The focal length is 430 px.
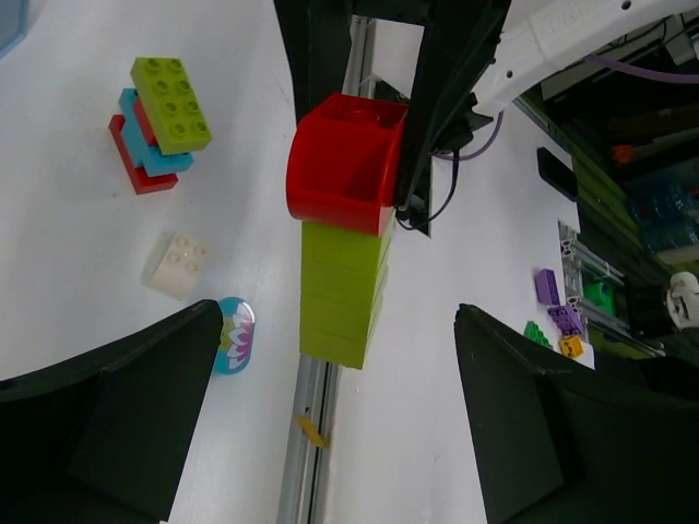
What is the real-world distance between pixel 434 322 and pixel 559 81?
3.430m

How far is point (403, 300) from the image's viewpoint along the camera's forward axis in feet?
1.706

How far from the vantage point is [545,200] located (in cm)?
85.2

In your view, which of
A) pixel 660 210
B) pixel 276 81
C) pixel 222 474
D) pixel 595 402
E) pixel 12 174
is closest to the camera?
pixel 595 402

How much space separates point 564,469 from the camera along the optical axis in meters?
0.071

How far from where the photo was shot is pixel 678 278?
91.0 centimetres

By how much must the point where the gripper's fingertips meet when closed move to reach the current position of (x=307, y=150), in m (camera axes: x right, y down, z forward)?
(-0.008, -0.054, -0.011)

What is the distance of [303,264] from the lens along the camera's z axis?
17.2 cm

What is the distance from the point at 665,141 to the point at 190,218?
4391 millimetres

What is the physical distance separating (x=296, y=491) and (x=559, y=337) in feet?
1.827

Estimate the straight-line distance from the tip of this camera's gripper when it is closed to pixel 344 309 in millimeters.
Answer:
32

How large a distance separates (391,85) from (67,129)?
1.389 feet

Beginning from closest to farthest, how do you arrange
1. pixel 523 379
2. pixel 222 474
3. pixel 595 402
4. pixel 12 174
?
pixel 595 402 → pixel 523 379 → pixel 12 174 → pixel 222 474

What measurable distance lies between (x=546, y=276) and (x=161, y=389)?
740 mm

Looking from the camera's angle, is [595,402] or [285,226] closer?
[595,402]

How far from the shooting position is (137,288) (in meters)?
0.338

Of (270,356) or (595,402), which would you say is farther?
(270,356)

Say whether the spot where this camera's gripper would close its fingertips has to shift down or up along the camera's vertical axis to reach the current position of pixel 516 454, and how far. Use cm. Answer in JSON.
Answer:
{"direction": "down", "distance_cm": 2.4}

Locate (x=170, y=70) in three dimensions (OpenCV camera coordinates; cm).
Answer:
(-12.5, -13.6, 29.7)

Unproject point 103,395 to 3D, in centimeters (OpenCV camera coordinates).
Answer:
(-4.7, 2.5, 8.2)

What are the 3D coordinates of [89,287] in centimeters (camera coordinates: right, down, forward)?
(-19.4, 1.6, 31.7)

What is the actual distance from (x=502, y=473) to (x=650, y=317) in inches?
39.80

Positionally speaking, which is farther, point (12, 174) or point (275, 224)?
point (275, 224)

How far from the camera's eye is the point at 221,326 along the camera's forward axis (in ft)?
0.506

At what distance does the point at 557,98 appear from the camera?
3340 millimetres

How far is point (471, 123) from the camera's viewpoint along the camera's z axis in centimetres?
46.3

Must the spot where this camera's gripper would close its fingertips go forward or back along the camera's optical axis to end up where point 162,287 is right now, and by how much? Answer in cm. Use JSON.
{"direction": "forward", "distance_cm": 19.6}
